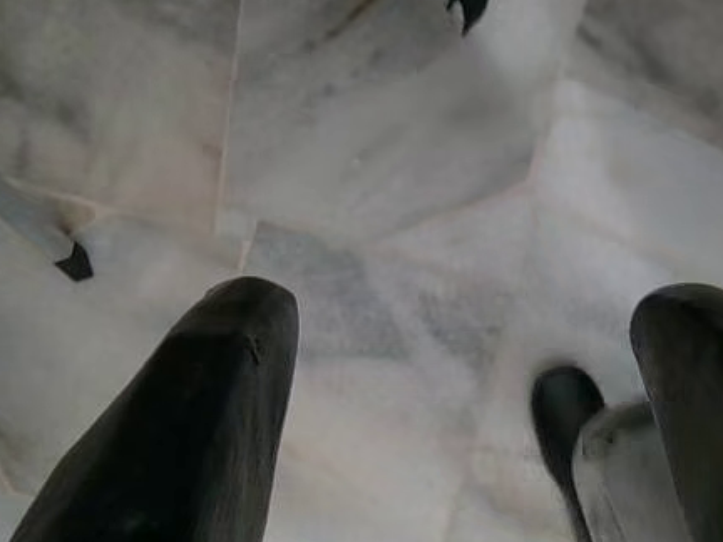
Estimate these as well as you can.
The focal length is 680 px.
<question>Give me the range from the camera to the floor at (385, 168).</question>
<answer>65.4 centimetres</answer>
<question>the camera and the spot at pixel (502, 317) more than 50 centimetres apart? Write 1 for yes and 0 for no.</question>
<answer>1</answer>
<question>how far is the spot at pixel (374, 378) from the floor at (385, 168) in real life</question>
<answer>20.4 centimetres</answer>
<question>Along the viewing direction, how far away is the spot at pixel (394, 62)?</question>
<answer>65.5 centimetres</answer>
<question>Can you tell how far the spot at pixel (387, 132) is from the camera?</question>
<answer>65.5 centimetres</answer>
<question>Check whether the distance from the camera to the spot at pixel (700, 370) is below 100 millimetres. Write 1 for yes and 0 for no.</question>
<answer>1</answer>
